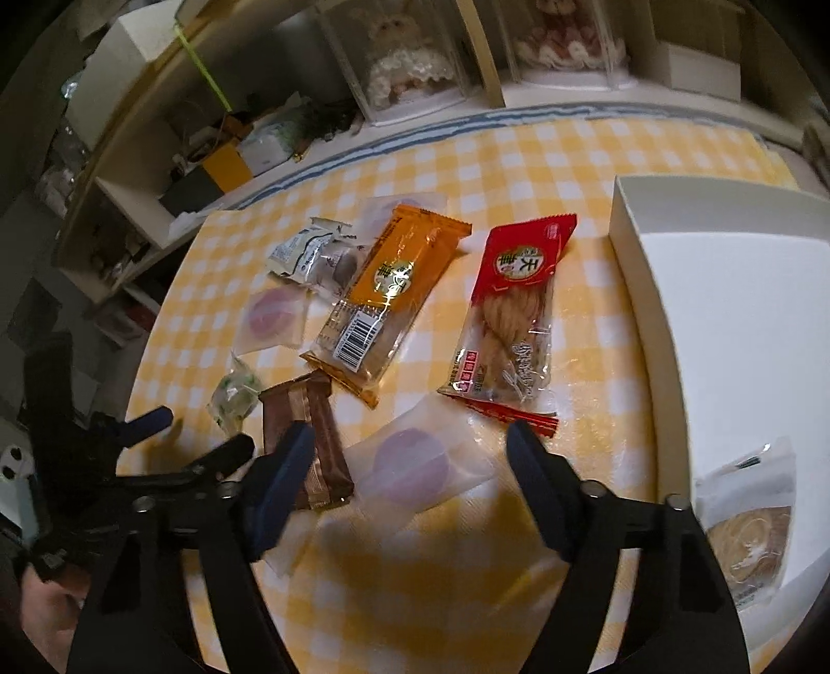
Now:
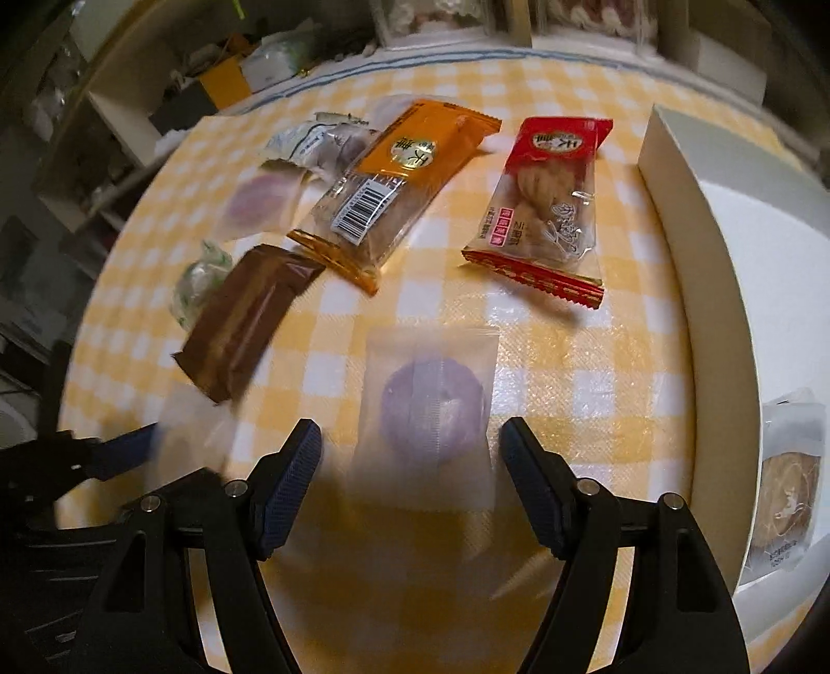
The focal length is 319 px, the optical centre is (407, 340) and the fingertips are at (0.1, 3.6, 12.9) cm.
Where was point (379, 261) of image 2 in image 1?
[378, 376]
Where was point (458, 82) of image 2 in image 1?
[436, 169]
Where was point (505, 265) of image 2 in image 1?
[473, 403]
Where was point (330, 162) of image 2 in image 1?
[327, 279]
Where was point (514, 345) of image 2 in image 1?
[488, 450]
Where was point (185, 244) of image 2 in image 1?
[213, 349]
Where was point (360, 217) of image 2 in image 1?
[355, 348]
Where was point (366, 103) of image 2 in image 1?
[355, 202]
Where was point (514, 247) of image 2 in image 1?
[478, 391]
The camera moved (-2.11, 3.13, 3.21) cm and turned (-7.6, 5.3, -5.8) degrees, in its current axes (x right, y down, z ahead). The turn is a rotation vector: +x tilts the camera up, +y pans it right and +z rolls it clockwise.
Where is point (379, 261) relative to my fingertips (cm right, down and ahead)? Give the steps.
Same point in image 1: (378, 376)
Lens distortion: small
Corrected for the turn = (378, 376) rotated by (7.6, -5.3, 5.8) degrees = (347, 329)
Shift in y = 329 - 261 = 68 px
Pixels from centre = 329 - 340 = -11 px
Depth = (focal length × move down - pixels from centre × move ahead) / shift = (319 × 3.13 - (-11) × 3.21) / 68 = (998.47 - (-35.31)) / 68 = 1033.78 / 68 = 15.2 cm
Right of the camera = (x - centre x) × depth / focal length = (379 - 407) × 15.2 / 319 = -1.3 cm
Down from the camera = (y - centre y) × depth / focal length = (261 - 340) × 15.2 / 319 = -3.8 cm
Offset = (right, down, depth) - fingertips = (-1.3, -3.8, 15.2) - (0.1, 3.6, 12.9) = (-1.4, -7.4, 2.3) cm
Between the fingers? no
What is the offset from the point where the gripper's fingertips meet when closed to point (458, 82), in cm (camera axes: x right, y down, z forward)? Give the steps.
Same point in image 1: (436, 169)
Lens distortion: too large to triangulate
Estimated depth ≈ 18.6 cm
Right of the camera ≈ 4.0 cm
Down from the camera ≈ -20.1 cm
Offset = (right, down, depth) - fingertips = (4.0, -20.1, 18.6) - (0.1, 3.6, 12.9) = (3.9, -23.7, 5.7) cm
Between the fingers? no
